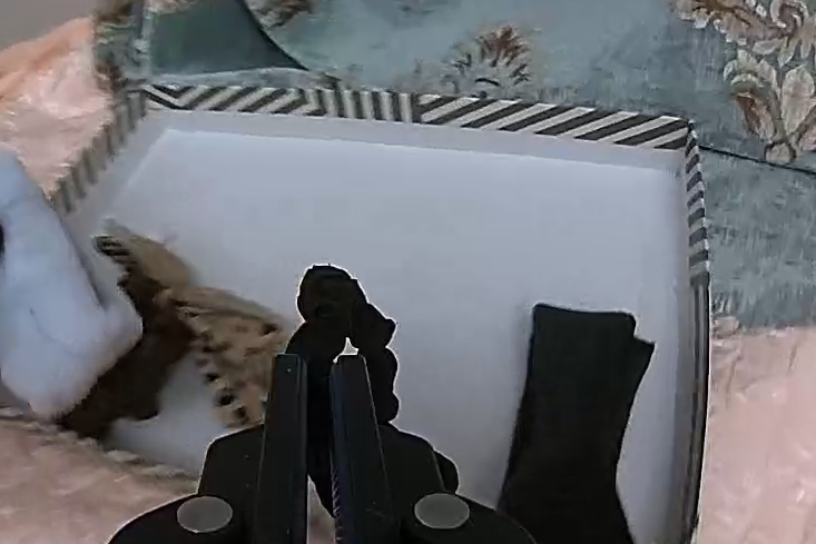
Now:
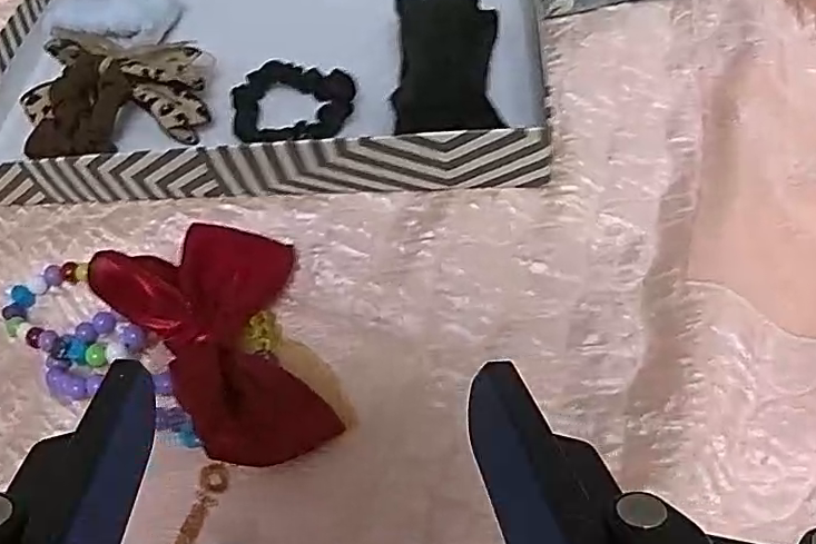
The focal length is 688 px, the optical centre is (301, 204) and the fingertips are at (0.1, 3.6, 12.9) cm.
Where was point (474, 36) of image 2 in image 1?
[619, 375]
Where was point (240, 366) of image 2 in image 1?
out of view
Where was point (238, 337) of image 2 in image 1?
out of view
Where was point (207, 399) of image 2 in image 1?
out of view
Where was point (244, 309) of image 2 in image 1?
out of view
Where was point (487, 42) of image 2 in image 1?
[631, 385]
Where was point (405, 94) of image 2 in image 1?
[523, 452]
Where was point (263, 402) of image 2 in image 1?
out of view
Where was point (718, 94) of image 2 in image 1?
out of view
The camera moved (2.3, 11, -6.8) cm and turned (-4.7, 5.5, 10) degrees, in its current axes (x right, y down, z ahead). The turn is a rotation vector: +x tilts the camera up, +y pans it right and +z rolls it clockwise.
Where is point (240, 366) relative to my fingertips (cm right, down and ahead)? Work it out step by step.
In image 1: out of view, so can't triangulate
Depth ~ 22.6 cm
Right of the camera ~ -2.0 cm
Down from the camera ~ 5.5 cm
Offset = (right, down, depth) - fingertips = (-2.0, 5.5, 22.6) - (0.1, 3.6, 12.9) = (-2.1, 1.9, 9.7) cm
Between the fingers? no
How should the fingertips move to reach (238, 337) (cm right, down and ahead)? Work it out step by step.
In image 1: out of view, so can't triangulate
Depth ~ 24.3 cm
Right of the camera = (x - centre x) * depth / focal length = (238 - 301) * 24.3 / 688 = -2.2 cm
Down from the camera = (y - centre y) * depth / focal length = (337 - 204) * 24.3 / 688 = 4.7 cm
Offset = (right, down, depth) - fingertips = (-2.2, 4.7, 24.3) - (0.1, 3.6, 12.9) = (-2.3, 1.1, 11.4) cm
Between the fingers? no
